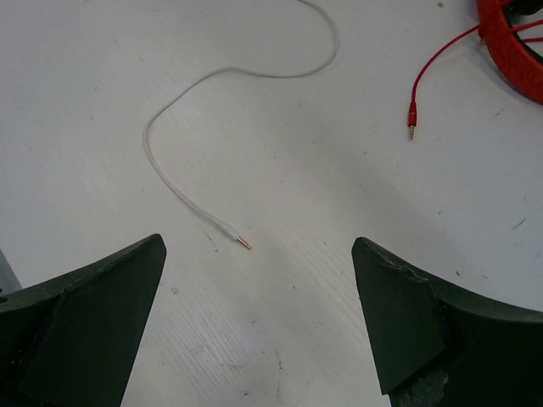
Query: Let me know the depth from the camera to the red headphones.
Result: The distance from the camera to the red headphones comes out to 28.0 centimeters.
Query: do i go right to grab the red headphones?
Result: Yes.
